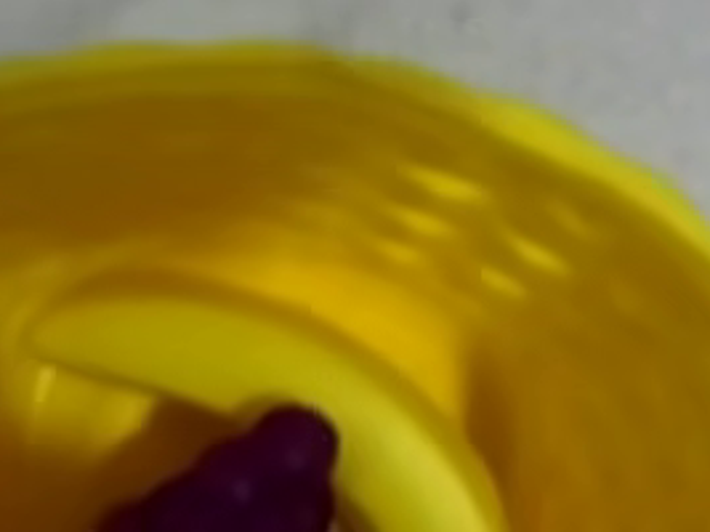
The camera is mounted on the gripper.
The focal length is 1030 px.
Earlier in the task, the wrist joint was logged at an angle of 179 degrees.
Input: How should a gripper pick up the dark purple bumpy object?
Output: Close on it gently from above, taking care not to knock the yellow item beside it.
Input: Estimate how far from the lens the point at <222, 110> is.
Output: 0.193 meters.
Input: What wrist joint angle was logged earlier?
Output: 179 degrees
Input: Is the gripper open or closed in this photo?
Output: The gripper isn't visible here, so I can't tell whether it is open or closed.
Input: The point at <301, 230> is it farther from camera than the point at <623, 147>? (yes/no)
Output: No.
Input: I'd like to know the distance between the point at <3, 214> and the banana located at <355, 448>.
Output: 0.097 meters.
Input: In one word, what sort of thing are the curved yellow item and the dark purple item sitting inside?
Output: Container
